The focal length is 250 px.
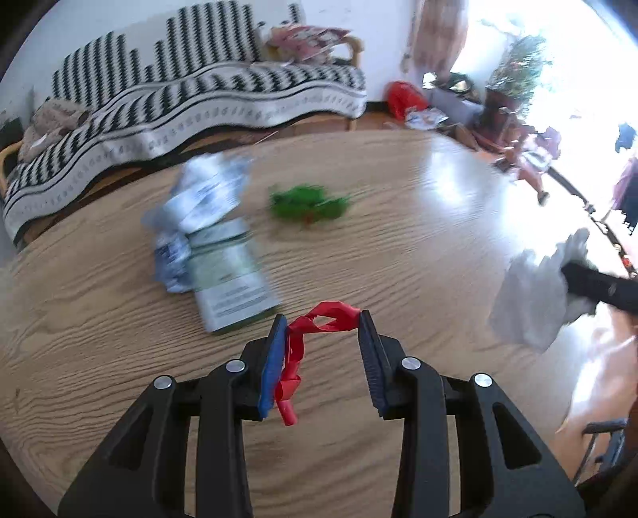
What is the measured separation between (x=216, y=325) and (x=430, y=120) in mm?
2396

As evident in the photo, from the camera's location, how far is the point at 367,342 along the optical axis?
0.299ft

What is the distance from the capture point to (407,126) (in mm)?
1702

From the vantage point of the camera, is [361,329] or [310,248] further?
[310,248]

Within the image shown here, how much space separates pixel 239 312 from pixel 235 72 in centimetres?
94.3

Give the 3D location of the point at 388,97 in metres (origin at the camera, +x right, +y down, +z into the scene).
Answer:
(0.609, -1.426, 1.760)

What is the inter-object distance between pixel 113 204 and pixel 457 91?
2.739 metres

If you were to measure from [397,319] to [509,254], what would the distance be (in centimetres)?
19.9

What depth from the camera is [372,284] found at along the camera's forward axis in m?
0.202

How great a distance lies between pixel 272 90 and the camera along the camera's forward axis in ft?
2.247

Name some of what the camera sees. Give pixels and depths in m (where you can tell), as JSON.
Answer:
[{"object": "green-white packet", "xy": [230, 279], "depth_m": 0.180}, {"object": "black-and-white striped cover", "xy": [191, 99], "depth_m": 0.577}, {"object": "twisted red wrapper strip", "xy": [314, 330]}, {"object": "crumpled blue-white bag", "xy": [207, 195], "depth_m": 0.186}, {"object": "red bag", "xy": [402, 99], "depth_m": 1.696}, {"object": "round wooden table", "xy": [398, 247], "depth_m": 0.232}]

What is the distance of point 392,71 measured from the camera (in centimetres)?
158.0

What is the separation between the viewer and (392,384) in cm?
6.9

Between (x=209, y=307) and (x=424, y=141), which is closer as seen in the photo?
(x=209, y=307)

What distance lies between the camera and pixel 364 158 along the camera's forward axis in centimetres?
34.3

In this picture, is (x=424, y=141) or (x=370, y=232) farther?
(x=424, y=141)

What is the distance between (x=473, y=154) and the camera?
1.431ft

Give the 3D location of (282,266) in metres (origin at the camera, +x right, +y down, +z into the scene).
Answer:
(-0.032, 0.006, 0.207)
